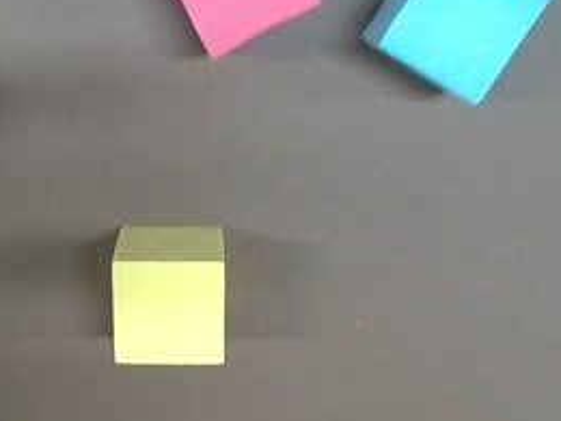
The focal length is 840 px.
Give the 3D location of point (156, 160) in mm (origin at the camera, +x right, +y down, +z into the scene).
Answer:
(-73, -29, 480)

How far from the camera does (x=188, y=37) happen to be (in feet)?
1.519

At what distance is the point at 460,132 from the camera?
489mm

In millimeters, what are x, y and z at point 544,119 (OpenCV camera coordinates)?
(146, -51, 490)

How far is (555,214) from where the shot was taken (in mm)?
506

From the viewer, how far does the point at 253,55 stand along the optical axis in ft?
1.537

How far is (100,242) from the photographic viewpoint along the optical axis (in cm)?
49.0

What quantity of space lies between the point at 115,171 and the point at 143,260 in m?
0.069

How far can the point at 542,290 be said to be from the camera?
518 mm

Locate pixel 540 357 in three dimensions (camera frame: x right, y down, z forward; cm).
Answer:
(15.5, 8.9, 53.0)

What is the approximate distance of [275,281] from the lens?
504 millimetres

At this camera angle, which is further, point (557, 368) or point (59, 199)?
point (557, 368)

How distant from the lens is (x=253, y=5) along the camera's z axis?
0.403 metres

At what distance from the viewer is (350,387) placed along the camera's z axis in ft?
1.726

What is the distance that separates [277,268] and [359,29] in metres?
0.146

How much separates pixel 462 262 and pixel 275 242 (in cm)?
11.1

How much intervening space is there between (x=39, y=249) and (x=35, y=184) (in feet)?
0.131

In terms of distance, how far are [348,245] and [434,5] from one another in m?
0.152

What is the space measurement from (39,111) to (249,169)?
0.125 meters
